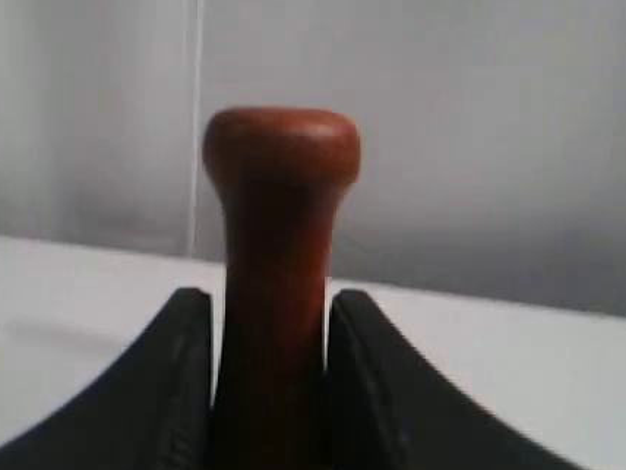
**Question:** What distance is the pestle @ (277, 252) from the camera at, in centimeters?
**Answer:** That's 11.0 cm.

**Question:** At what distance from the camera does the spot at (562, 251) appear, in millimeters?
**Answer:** I'd say 690 mm.

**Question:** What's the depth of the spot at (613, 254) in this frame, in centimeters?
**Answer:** The spot at (613, 254) sits about 68.0 cm away.

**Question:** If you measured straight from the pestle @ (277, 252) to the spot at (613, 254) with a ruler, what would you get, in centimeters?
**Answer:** That's roughly 63.3 cm.

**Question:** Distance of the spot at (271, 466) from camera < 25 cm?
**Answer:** yes

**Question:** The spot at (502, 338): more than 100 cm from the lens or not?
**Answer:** no

